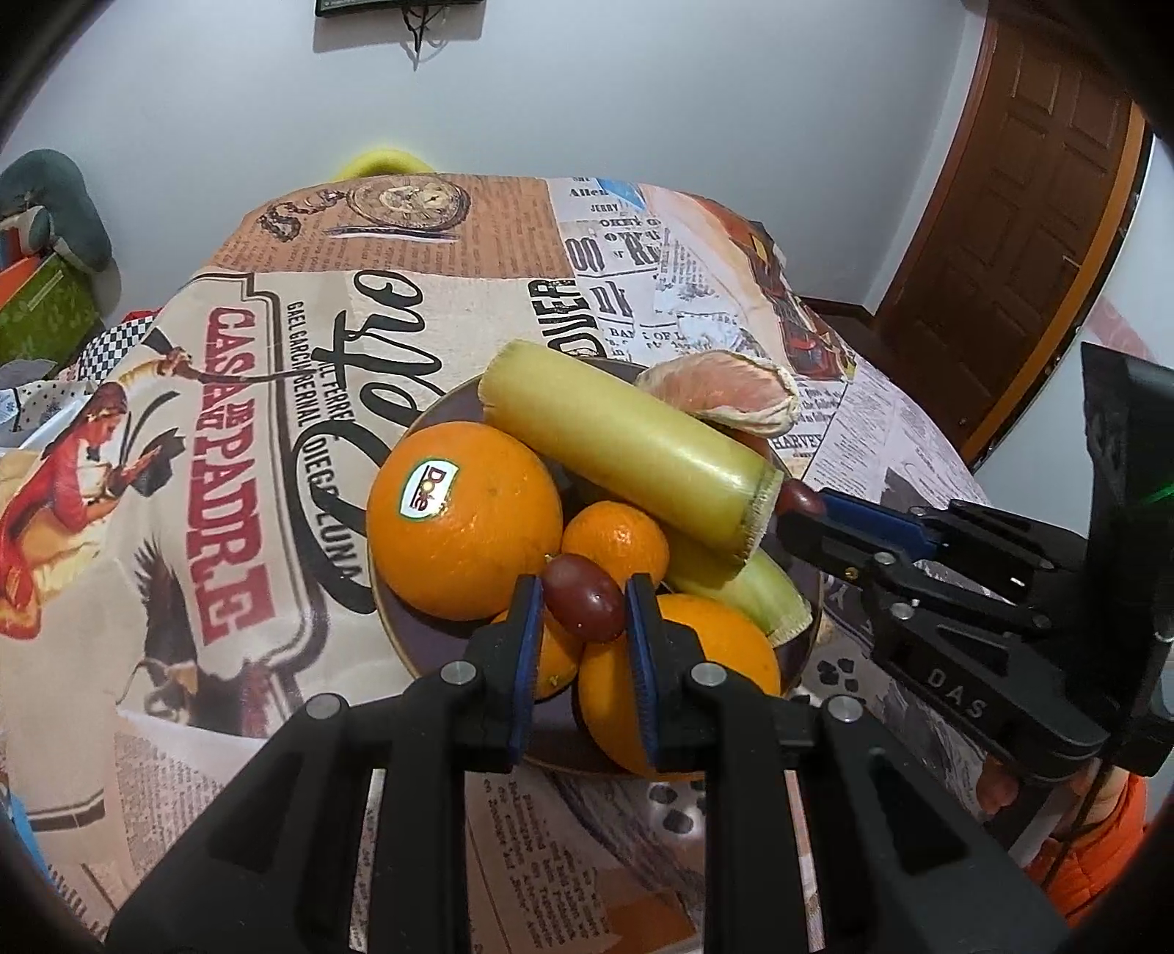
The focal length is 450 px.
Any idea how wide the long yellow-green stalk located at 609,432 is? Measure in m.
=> 0.03
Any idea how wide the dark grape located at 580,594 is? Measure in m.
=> 0.02
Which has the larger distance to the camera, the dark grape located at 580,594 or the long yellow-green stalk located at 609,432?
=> long yellow-green stalk
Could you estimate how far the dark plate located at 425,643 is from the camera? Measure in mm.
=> 136
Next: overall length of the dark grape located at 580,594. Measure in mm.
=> 27
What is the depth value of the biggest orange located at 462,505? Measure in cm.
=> 12
